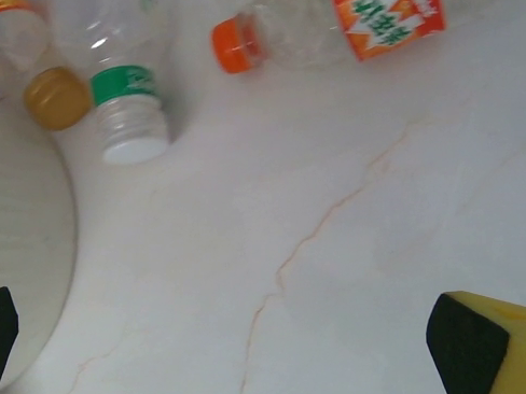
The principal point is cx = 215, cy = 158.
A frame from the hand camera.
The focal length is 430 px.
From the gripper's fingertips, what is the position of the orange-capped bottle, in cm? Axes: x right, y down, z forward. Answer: (5.8, -10.4, 9.5)
